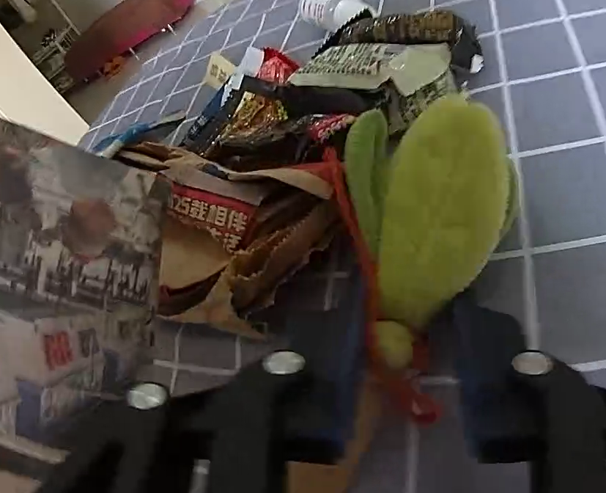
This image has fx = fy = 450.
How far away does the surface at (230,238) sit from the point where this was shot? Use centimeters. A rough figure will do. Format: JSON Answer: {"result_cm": 15}
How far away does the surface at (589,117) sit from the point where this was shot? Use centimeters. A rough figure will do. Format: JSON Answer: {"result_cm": 13}
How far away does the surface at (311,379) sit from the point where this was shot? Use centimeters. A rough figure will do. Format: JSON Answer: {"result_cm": 8}
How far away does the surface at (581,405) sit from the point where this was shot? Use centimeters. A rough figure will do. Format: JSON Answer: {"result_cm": 6}
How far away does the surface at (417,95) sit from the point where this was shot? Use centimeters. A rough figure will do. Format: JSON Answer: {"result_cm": 15}
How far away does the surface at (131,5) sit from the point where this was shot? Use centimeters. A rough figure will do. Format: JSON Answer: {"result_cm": 255}
